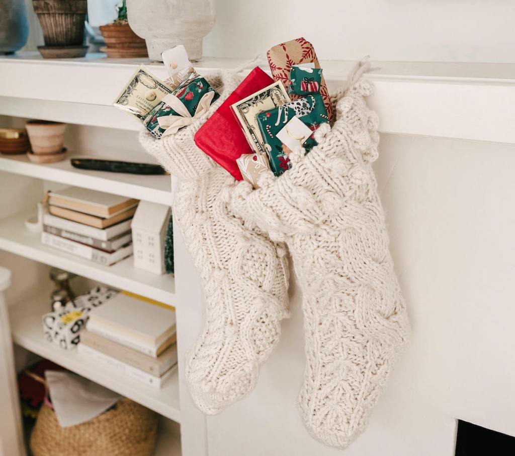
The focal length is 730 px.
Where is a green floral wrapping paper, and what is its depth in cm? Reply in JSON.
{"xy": [280, 119], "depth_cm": 85.3}
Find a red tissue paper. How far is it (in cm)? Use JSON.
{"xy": [229, 126], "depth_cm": 88.4}
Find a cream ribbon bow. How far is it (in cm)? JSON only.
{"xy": [182, 113], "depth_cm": 91.3}
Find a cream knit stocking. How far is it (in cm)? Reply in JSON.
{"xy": [336, 266], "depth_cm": 88.7}
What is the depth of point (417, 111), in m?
0.878
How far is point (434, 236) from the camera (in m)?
0.968
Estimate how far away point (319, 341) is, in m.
0.947
